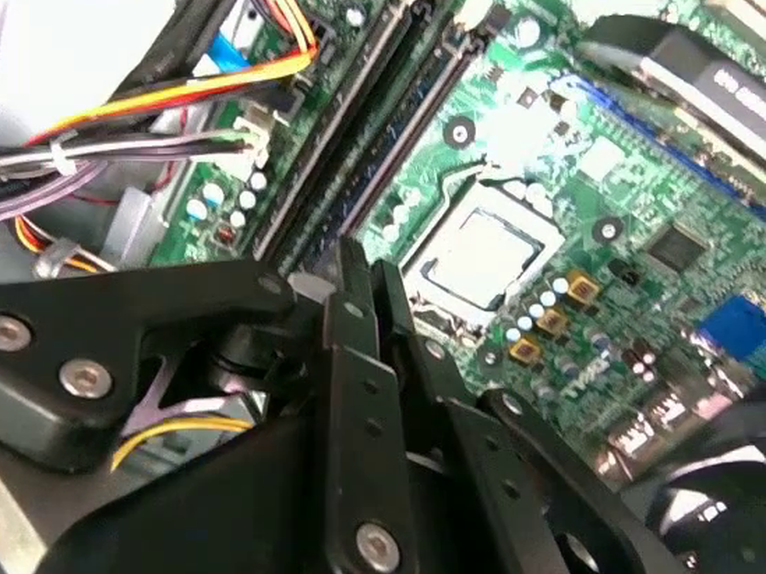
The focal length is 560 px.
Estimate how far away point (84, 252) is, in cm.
22.4
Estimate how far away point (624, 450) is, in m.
0.277
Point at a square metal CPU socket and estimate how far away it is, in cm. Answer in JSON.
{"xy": [476, 260], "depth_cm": 22.7}
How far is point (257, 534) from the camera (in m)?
0.067
